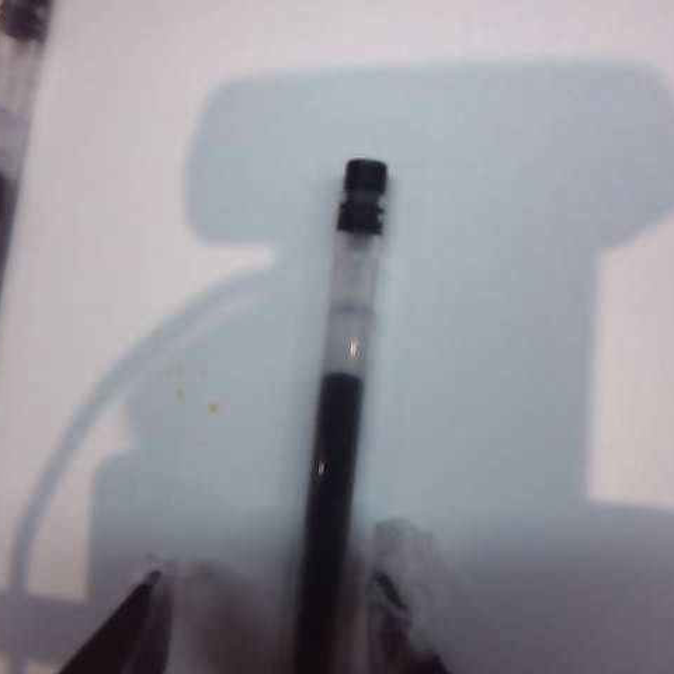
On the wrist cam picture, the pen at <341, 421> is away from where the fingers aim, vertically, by 1.2 cm up.
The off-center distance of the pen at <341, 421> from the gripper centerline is 1.1 cm to the right.
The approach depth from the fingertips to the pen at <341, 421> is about 2.3 cm.
